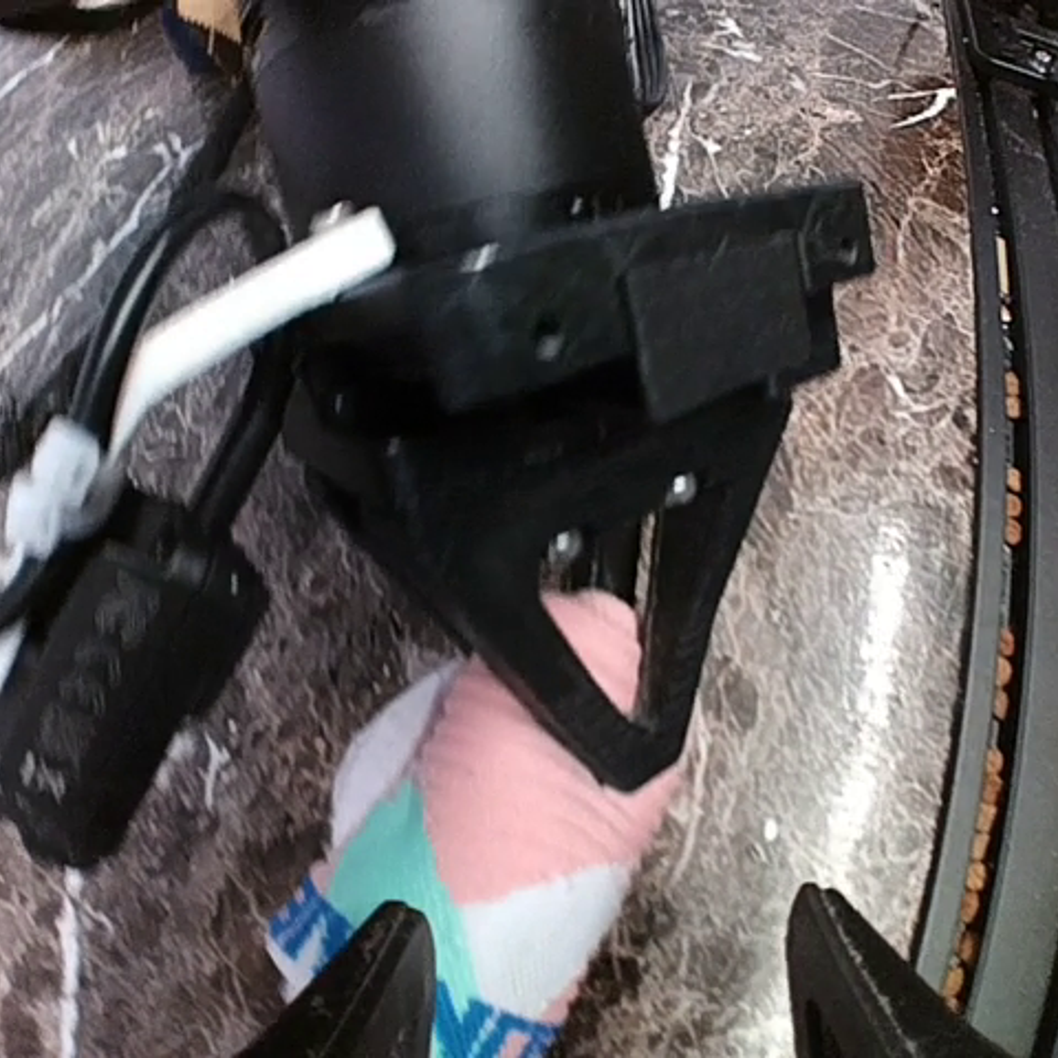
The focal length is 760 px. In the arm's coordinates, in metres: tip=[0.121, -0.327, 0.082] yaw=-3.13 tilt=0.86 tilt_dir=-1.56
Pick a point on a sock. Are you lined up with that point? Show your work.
Sock: at (483, 827)
Going straight down, the gripper lands at: (610, 912)
Error right in the picture ≈ -0.020 m
Error up in the picture ≈ 0.015 m
Picture right, in the arm's axes = (cos(yaw), sin(yaw)) = (cos(-3.13), sin(-3.13)) = (-1.000, -0.012)
Picture up, in the arm's axes = (-sin(yaw), cos(yaw)) = (0.012, -1.000)
Move = error right · picture right + error up · picture up = -0.020 · (-1.000, -0.012) + 0.015 · (0.012, -1.000) = (0.020, -0.015) m
Target = tip + move = (0.121, -0.327) + (0.020, -0.015) = (0.141, -0.342) m
Length of the move = √(0.020² + (-0.015)²) = 0.025 m
Lined up (within 0.02 m)? 0.025 ≥ 0.02, so no
